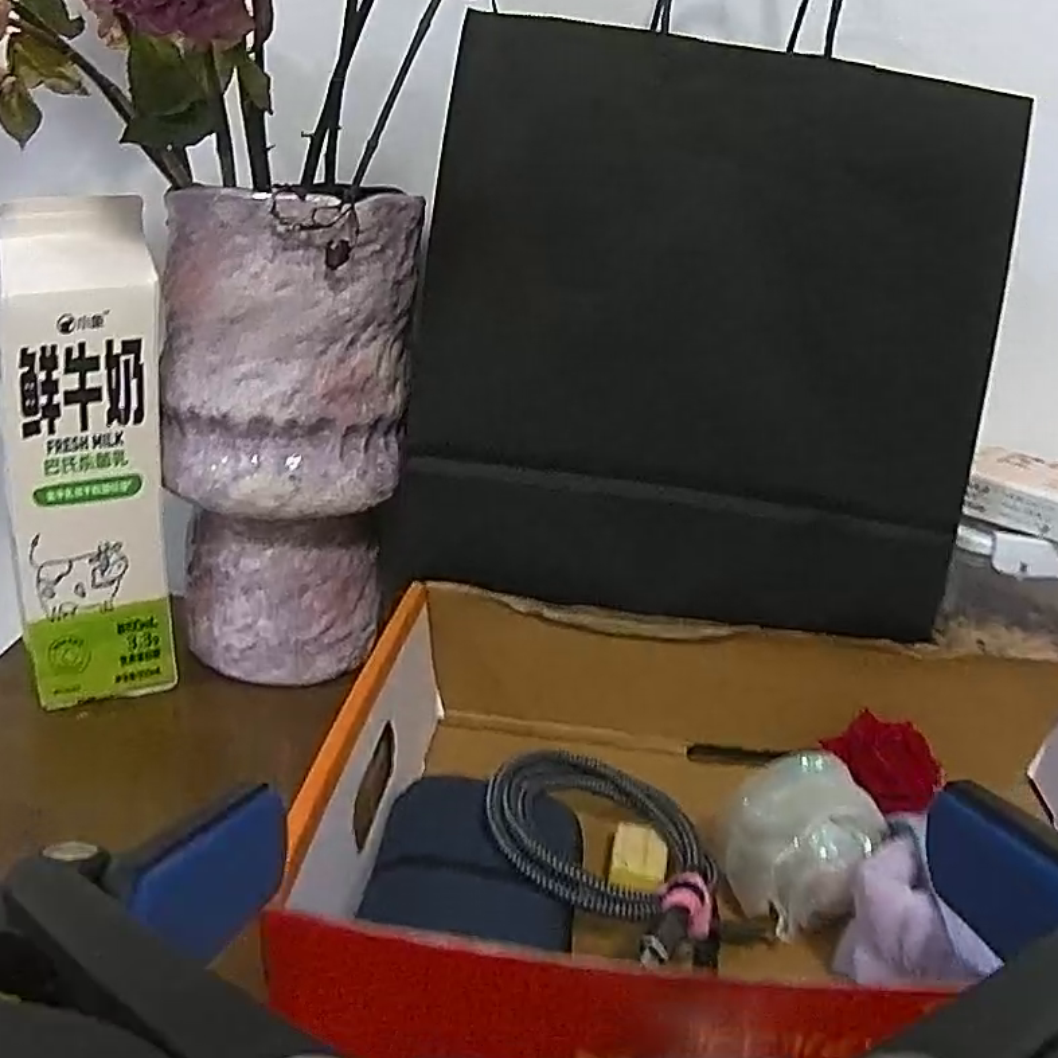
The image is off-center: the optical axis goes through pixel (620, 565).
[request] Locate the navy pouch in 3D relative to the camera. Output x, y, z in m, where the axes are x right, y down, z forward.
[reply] [-0.057, 0.109, 0.325]
